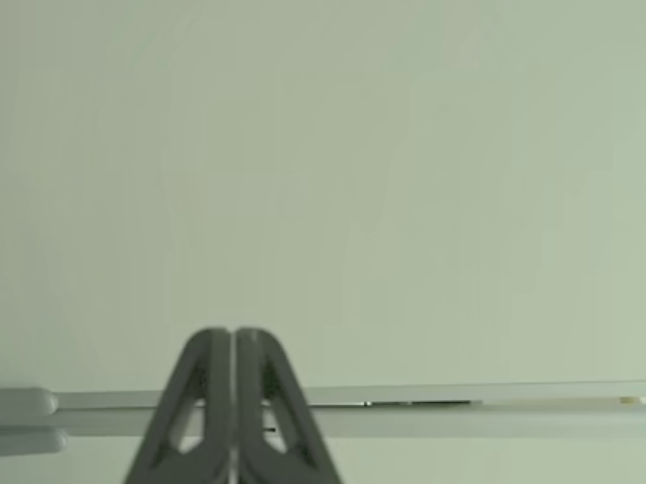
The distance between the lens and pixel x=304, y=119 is 28in.
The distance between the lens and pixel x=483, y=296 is 33in.
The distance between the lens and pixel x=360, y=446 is 37in.
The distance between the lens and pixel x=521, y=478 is 39in.
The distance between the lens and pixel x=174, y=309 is 32in.
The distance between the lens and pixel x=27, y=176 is 28in.
